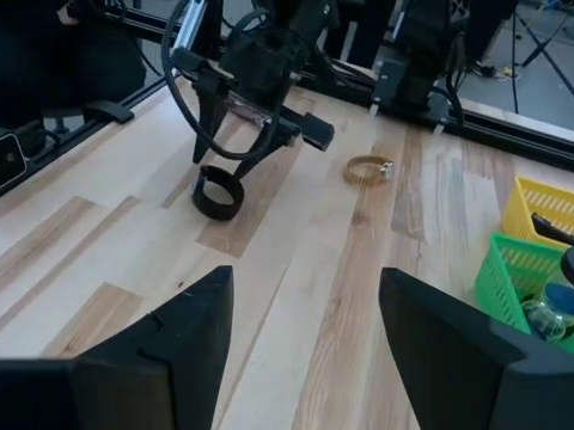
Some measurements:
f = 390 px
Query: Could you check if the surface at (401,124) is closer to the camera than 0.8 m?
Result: yes
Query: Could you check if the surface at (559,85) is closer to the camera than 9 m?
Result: yes
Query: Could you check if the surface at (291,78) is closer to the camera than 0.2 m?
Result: no
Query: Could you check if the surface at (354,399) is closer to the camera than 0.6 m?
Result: yes
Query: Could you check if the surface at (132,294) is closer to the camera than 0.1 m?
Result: no
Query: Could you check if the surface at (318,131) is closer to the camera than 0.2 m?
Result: no
